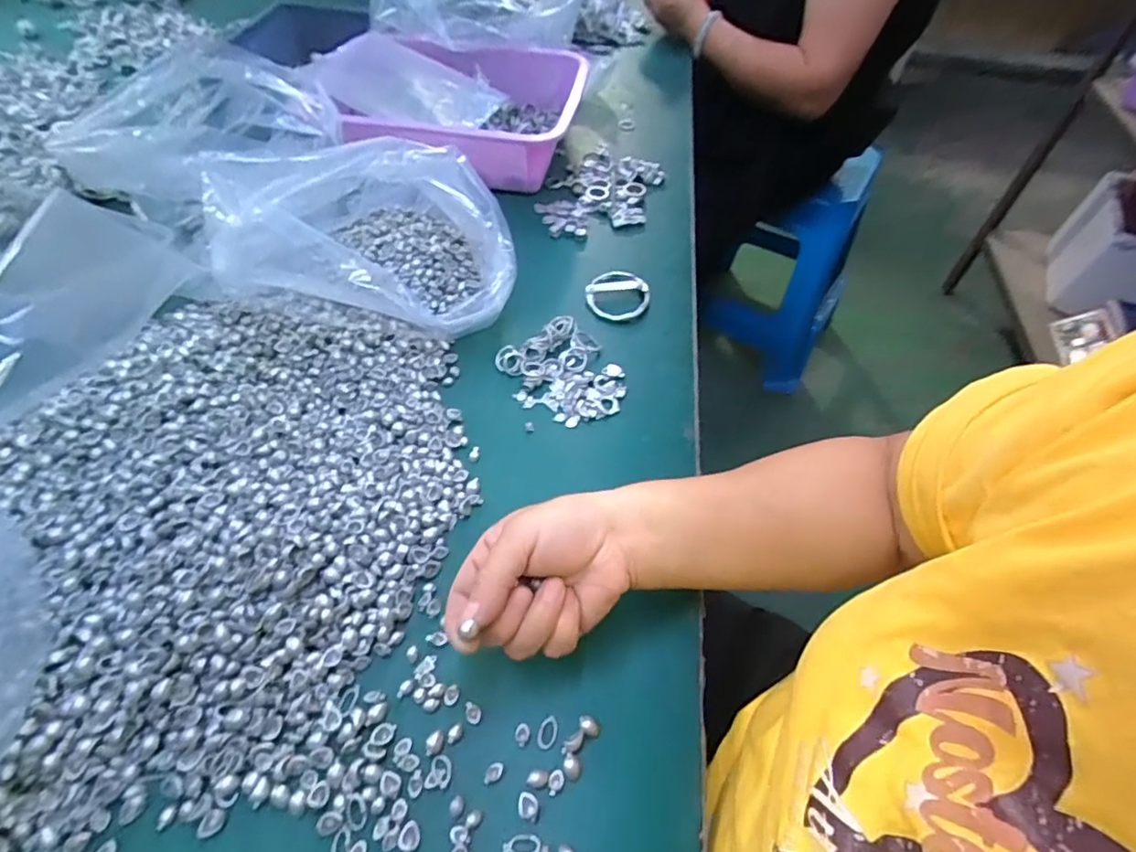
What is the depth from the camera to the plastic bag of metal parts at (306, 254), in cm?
50.3
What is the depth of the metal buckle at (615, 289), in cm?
54.3
